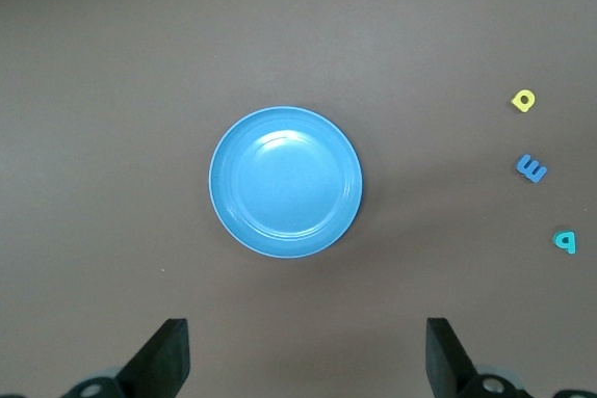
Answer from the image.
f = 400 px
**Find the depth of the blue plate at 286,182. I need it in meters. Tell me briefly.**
From the viewpoint of this photo, the blue plate at 286,182 is 0.535 m away.

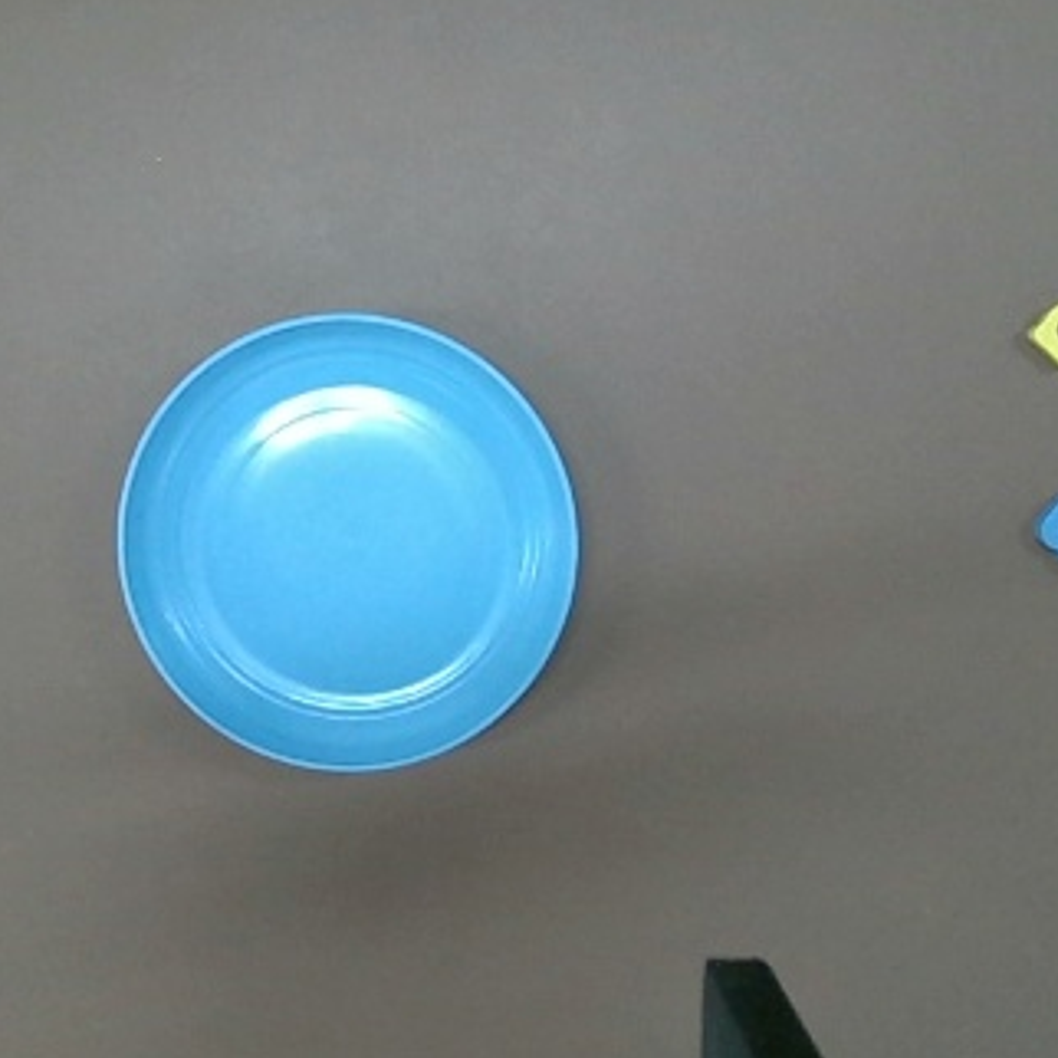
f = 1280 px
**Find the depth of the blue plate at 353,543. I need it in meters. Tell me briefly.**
From the viewpoint of this photo, the blue plate at 353,543 is 0.564 m away.

